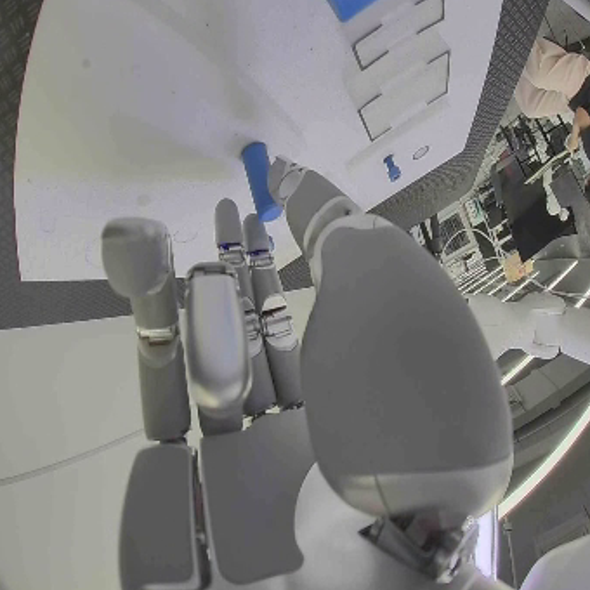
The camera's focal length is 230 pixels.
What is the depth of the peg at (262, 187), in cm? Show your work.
Real size ≈ 4.6 cm
Edges: (251, 145), (271, 220)
Size in the image = √((271 - 251)² + (220 - 145)²) = 78 px
Depth = focal length × real size / size in the image = 230 × 4.6 / 78 = 13.6 cm
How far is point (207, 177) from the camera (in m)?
0.16
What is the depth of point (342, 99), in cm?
14.7
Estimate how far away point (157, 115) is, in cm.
9.6
